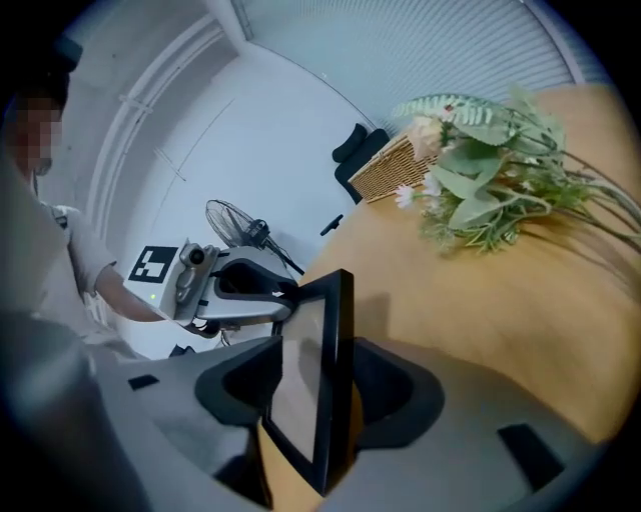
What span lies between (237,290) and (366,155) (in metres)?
1.126

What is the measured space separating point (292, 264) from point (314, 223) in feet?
1.369

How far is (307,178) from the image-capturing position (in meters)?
1.156

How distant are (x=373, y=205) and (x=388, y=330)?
1.156 ft

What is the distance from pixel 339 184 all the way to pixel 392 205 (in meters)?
1.035

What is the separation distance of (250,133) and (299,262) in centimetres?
123.0

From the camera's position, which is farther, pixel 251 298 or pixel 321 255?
pixel 321 255

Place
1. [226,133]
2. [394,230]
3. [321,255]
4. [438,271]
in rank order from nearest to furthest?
[438,271] → [394,230] → [321,255] → [226,133]

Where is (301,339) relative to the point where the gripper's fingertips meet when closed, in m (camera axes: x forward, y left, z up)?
(0.001, 0.008, -0.008)

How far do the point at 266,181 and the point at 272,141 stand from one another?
34.2 centimetres

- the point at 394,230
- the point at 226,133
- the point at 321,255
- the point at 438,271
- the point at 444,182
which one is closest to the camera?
the point at 444,182

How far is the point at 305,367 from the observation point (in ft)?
0.318

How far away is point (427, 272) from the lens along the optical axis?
12.4cm

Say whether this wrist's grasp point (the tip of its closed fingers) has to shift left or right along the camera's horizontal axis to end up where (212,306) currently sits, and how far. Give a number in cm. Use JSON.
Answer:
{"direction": "left", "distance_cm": 9.9}

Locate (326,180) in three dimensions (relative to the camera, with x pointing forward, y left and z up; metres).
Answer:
(1.168, -0.039, 0.656)

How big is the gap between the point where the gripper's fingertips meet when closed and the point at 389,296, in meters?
0.084

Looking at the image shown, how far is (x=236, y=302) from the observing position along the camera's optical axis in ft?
0.425

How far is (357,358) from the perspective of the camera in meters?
0.084

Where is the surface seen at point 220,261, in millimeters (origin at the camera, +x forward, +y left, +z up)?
(159, 118, -2)

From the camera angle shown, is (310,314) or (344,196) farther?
(344,196)

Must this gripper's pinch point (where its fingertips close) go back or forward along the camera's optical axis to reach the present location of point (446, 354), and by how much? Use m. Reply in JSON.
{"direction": "back", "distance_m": 0.038}

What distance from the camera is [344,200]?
123.2 cm

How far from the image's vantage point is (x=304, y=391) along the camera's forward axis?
89 mm

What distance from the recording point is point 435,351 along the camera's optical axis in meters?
0.075

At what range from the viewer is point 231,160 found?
41.45 inches

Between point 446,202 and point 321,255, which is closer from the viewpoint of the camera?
point 446,202

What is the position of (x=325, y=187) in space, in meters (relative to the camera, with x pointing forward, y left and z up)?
(1.189, -0.031, 0.601)
